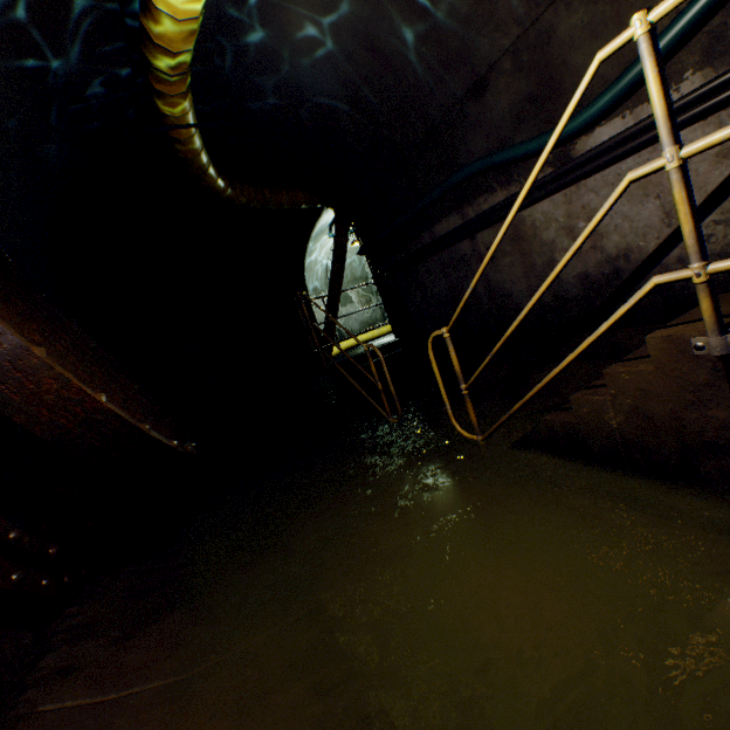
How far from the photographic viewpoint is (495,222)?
13.0 feet

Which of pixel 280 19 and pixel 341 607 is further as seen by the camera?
pixel 280 19

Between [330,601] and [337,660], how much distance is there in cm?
58

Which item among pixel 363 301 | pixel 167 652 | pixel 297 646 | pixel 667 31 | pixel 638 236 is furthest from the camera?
pixel 363 301

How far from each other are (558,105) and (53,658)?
483 cm

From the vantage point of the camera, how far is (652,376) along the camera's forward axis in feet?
5.95

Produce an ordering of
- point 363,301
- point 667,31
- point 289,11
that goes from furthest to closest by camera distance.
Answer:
1. point 363,301
2. point 289,11
3. point 667,31

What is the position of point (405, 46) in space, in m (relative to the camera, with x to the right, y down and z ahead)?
(0.40, -3.12, 3.65)

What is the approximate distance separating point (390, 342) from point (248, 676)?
510 cm

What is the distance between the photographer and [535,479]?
2695 mm

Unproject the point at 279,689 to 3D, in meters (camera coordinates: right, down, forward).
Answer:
(-0.37, 1.39, 1.62)

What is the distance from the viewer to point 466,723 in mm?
1378

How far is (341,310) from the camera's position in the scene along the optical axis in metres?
16.4

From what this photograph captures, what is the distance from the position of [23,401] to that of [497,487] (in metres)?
2.84

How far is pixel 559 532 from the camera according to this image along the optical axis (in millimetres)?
2135

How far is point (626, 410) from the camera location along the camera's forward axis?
1.99m

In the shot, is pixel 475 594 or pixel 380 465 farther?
pixel 380 465

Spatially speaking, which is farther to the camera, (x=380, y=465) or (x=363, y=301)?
(x=363, y=301)

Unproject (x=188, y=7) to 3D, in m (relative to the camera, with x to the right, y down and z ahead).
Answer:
(-1.22, -2.49, 2.60)

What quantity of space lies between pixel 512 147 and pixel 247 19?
3.02 m

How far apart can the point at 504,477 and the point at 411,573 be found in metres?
1.11

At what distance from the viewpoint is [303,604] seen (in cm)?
211

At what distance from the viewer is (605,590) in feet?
5.56
